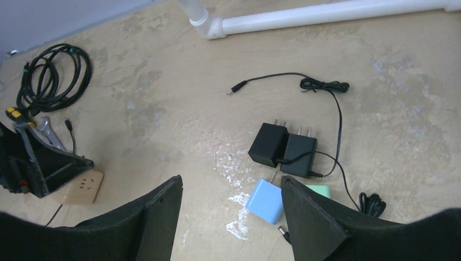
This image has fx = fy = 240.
[request] depth from camera for the beige adapter at (77, 193)
[reply] around 38.2 cm
[request] To grab the beige adapter at (77, 193), do I steer left or right?
[reply] left
